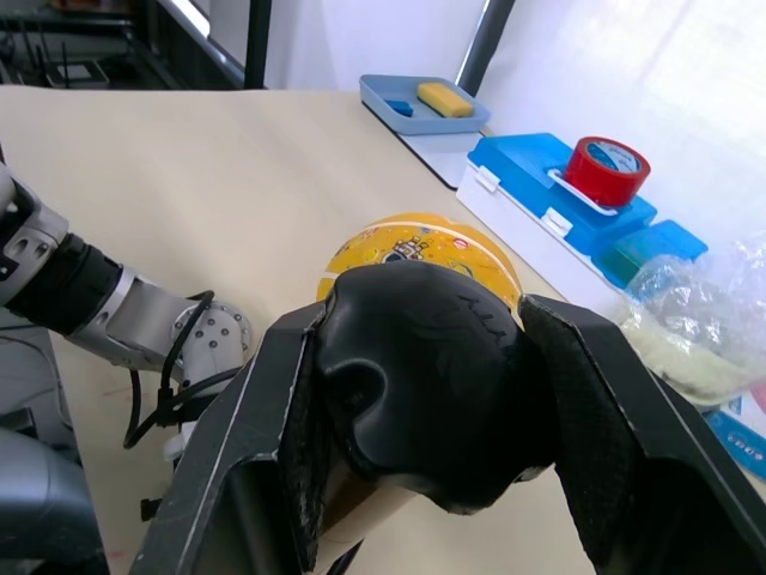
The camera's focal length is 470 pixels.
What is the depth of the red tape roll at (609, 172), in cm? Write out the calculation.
Real size ≈ 9.3 cm
Opposite edges: (574, 149), (637, 191)
Apparent size = √((637 - 574)² + (191 - 149)²) = 76 px
Distance from the camera = focal length × real size / apparent size = 470 × 9.3 / 76 = 57.5 cm
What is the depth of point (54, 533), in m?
0.46
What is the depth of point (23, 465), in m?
0.43
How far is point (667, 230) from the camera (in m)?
0.58
